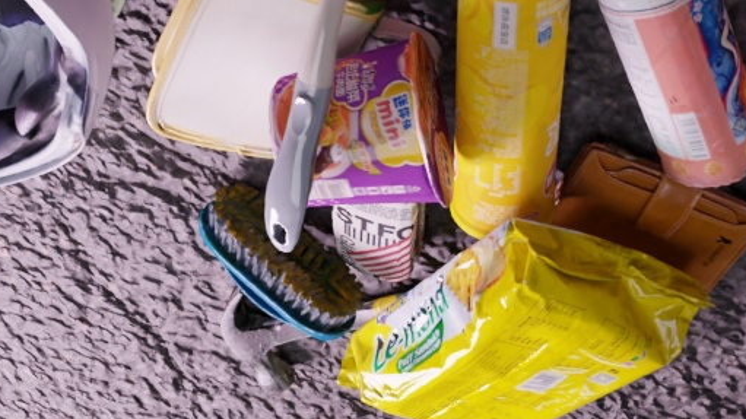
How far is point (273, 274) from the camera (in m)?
0.981
